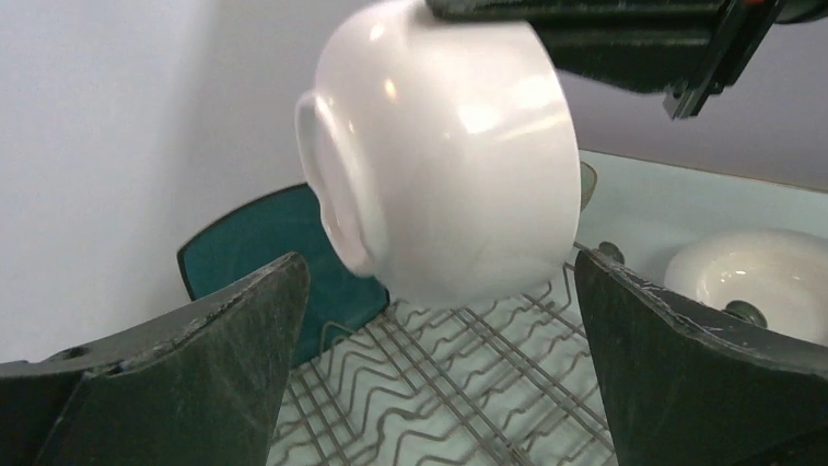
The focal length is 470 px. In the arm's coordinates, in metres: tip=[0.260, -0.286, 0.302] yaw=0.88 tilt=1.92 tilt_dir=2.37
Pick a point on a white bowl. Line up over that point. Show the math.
White bowl: pixel (439, 153)
Spot straight below the gripper: (436, 260)
Offset right in the image ≈ 0.011 m
Offset up in the image ≈ -0.015 m, after correcting for the viewing angle (in raw pixels, the point is above the landing spot)
Image right, in the arm's axes = (cos(yaw), sin(yaw)) = (cos(0.88), sin(0.88)) = (0.637, 0.771)
Image up, in the arm's axes = (-sin(yaw), cos(yaw)) = (-0.771, 0.637)
Move = offset right × image right + offset up × image up = 0.011 × (0.637, 0.771) + (-0.015) × (-0.771, 0.637) = (0.019, -0.001) m
New position = tip + move = (0.260, -0.286) + (0.019, -0.001) = (0.279, -0.287) m
Length of the move = √(0.019² + (-0.001)²) = 0.019 m
Lined up before the move (within 0.02 m)? 0.019 < 0.02, so yes
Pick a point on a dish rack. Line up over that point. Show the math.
Dish rack: pixel (452, 386)
Spot straight below the gripper: (436, 260)
Offset right in the image ≈ -0.057 m, after correcting for the viewing angle (in raw pixels, the point is right of the landing spot)
Offset up in the image ≈ 0.185 m, after correcting for the viewing angle (in raw pixels, the point is below the landing spot)
Image right, in the arm's axes = (cos(yaw), sin(yaw)) = (cos(0.88), sin(0.88)) = (0.637, 0.771)
Image up, in the arm's axes = (-sin(yaw), cos(yaw)) = (-0.771, 0.637)
Move = offset right × image right + offset up × image up = -0.057 × (0.637, 0.771) + 0.185 × (-0.771, 0.637) = (-0.179, 0.074) m
New position = tip + move = (0.260, -0.286) + (-0.179, 0.074) = (0.081, -0.212) m
Length of the move = √((-0.179)² + 0.074²) = 0.194 m
Lined up before the move (within 0.02 m)? 0.194 ≥ 0.02, so no
